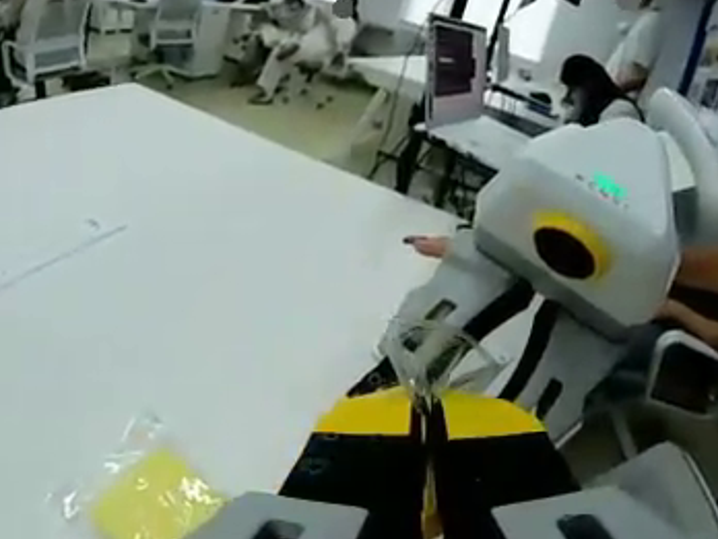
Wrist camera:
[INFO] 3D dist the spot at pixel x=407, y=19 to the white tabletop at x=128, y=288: 4.874 m
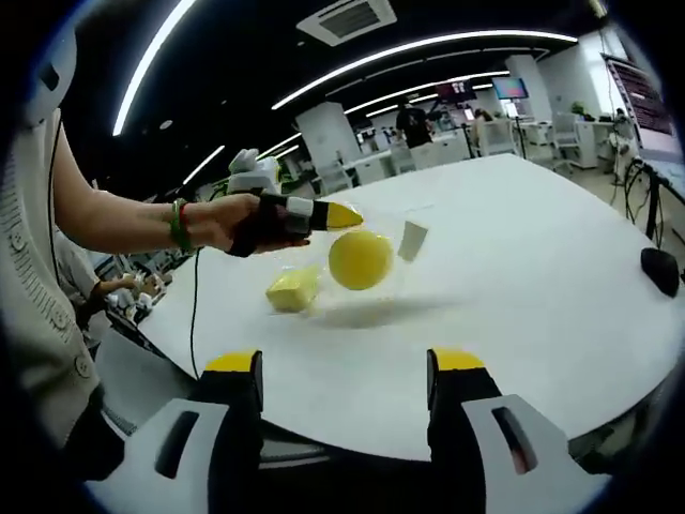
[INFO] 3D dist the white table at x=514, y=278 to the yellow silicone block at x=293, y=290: 0.336 m
